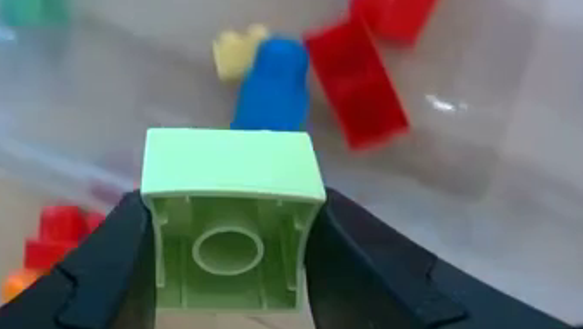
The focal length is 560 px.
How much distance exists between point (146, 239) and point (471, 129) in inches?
10.67

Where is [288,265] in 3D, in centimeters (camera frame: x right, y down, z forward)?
(-0.1, 1.9, 11.3)

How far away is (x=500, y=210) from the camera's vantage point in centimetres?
32.9

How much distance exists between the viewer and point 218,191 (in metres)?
0.100

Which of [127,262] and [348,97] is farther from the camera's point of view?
[348,97]

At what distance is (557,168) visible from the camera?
32.5cm

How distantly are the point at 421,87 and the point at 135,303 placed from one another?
0.897ft

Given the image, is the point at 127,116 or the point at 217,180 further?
the point at 127,116

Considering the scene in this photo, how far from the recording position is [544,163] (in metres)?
0.326

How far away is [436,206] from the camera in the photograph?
1.088 feet

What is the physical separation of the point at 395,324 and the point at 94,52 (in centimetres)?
31.3

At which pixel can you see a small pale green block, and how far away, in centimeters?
(230, 186), 10.1 centimeters

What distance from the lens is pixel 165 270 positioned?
109 mm

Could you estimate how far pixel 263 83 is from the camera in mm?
279

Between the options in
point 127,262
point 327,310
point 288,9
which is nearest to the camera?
point 127,262

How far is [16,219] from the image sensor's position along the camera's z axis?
35.3 cm

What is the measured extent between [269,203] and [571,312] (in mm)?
279

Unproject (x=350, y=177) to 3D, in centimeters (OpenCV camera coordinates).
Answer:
(3.2, 0.7, 33.4)
